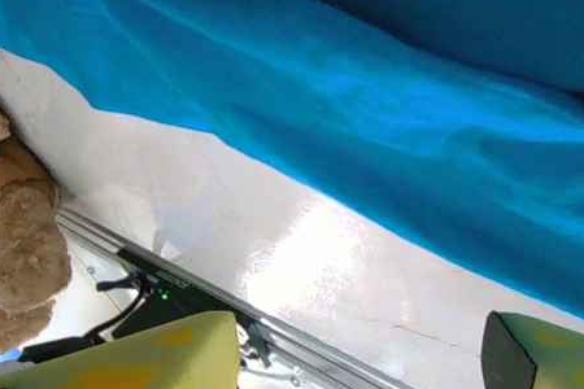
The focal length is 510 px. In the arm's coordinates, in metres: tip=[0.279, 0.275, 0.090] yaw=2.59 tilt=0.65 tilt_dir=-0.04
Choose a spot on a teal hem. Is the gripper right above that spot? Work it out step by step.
Teal hem: at (461, 166)
Where the gripper would land: (504, 135)
Offset right in the image ≈ -0.010 m
Offset up in the image ≈ -0.019 m
Image right, in the arm's axes = (cos(yaw), sin(yaw)) = (cos(2.59), sin(2.59)) = (-0.852, 0.524)
Image up, in the arm's axes = (-sin(yaw), cos(yaw)) = (-0.524, -0.852)
Move = offset right · image right + offset up · image up = -0.010 · (-0.852, 0.524) + (-0.019) · (-0.524, -0.852) = (0.018, 0.011) m
Target = tip + move = (0.279, 0.275) + (0.018, 0.011) = (0.297, 0.286) m
Length of the move = √(0.018² + 0.011²) = 0.021 m
Lined up (within 0.02 m)? 0.021 ≥ 0.02, so no
